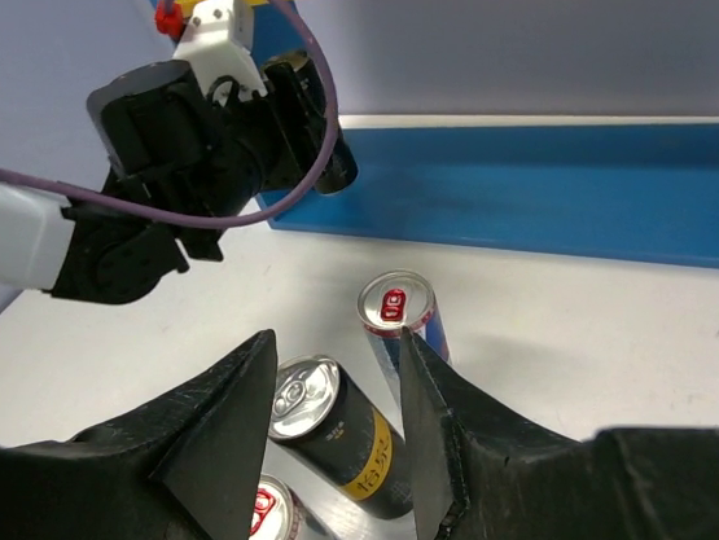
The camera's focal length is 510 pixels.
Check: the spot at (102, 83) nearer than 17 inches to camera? No
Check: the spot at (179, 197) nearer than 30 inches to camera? Yes
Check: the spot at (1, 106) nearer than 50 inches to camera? Yes
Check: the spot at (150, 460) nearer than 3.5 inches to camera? Yes
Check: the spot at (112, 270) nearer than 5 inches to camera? No
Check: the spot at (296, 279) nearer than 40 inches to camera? Yes
